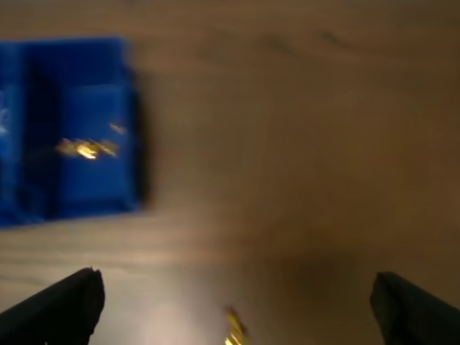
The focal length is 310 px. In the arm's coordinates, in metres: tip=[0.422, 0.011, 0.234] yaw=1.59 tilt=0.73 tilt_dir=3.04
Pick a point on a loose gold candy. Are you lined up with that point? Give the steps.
Loose gold candy: pixel (236, 332)
Where the gripper would land if it went straight down: (217, 254)
Gap right in the image ≈ 0.023 m
Gap up in the image ≈ -0.077 m
Image right, in the arm's axes = (cos(yaw), sin(yaw)) = (cos(1.59), sin(1.59)) = (-0.019, 1.000)
Image up, in the arm's axes = (-sin(yaw), cos(yaw)) = (-1.000, -0.019)
Move = gap right · image right + gap up · image up = 0.023 · (-0.019, 1.000) + (-0.077) · (-1.000, -0.019) = (0.077, 0.024) m
Target = tip + move = (0.422, 0.011) + (0.077, 0.024) = (0.499, 0.035) m
Length of the move = √(0.077² + 0.024²) = 0.081 m
Lined up (within 0.02 m)? 0.081 ≥ 0.02, so no
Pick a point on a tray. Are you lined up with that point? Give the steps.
Tray: pixel (107, 182)
Where the gripper would land if it went straight down: (217, 254)
Gap right in the image ≈ -0.123 m
Gap up in the image ≈ 0.072 m
Image right, in the arm's axes = (cos(yaw), sin(yaw)) = (cos(1.59), sin(1.59)) = (-0.019, 1.000)
Image up, in the arm's axes = (-sin(yaw), cos(yaw)) = (-1.000, -0.019)
Move = gap right · image right + gap up · image up = -0.123 · (-0.019, 1.000) + 0.072 · (-1.000, -0.019) = (-0.070, -0.124) m
Target = tip + move = (0.422, 0.011) + (-0.070, -0.124) = (0.352, -0.113) m
Length of the move = √((-0.070)² + (-0.124)²) = 0.142 m
Lined up (within 0.02 m)? 0.142 ≥ 0.02, so no
